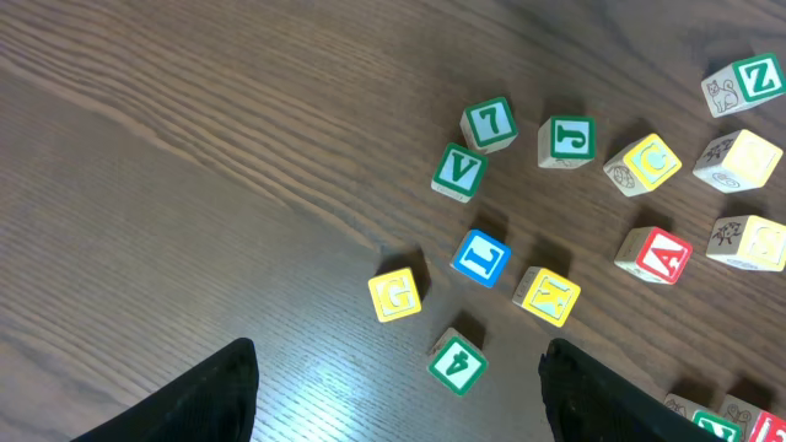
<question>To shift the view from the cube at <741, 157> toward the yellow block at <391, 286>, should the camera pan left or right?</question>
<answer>Left</answer>
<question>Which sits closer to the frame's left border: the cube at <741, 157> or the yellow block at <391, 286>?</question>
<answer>The yellow block</answer>
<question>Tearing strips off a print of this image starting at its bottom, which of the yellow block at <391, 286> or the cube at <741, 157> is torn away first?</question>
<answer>The yellow block</answer>
